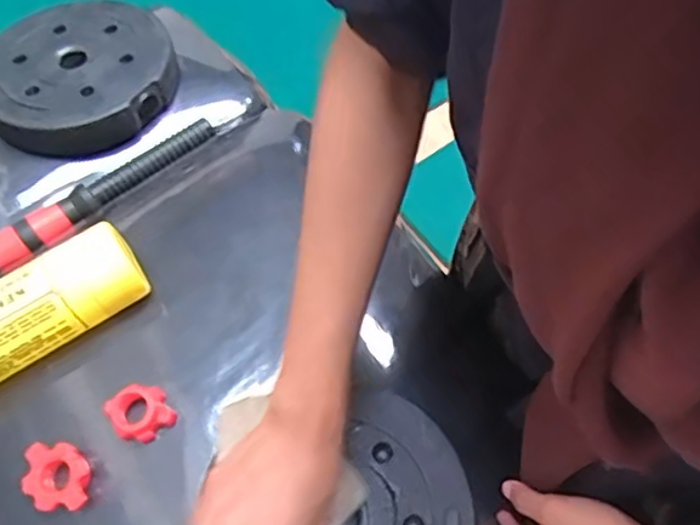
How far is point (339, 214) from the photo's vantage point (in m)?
0.377

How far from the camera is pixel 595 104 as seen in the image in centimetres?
18.6

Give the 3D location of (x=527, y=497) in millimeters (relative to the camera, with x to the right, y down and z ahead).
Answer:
(107, 142, 430)

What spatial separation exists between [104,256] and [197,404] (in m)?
0.128

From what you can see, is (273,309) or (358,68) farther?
(273,309)

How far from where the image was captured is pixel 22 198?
0.702 m

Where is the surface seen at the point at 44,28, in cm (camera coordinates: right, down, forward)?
(-29.8, -22.9, 70.6)

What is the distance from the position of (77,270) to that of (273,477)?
225 mm

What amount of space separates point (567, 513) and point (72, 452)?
1.087 feet

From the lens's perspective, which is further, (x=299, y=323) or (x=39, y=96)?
(x=39, y=96)

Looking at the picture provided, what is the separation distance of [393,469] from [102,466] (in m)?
0.211

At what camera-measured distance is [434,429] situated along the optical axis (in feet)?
1.647

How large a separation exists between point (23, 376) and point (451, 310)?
33.7 centimetres

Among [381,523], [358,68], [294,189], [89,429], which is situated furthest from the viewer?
[294,189]

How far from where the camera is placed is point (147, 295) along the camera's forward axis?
1.844 ft

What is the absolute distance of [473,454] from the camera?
0.542 meters

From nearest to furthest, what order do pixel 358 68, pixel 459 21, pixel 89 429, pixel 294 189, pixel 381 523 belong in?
pixel 459 21 → pixel 358 68 → pixel 381 523 → pixel 89 429 → pixel 294 189

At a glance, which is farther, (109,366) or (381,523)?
(109,366)

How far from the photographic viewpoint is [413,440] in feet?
1.633

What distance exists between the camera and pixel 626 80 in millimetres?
176

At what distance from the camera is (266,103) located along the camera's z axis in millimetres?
746

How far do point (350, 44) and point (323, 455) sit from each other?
228 mm

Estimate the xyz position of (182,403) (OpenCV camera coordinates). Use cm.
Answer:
(-12.3, 10.3, 53.1)
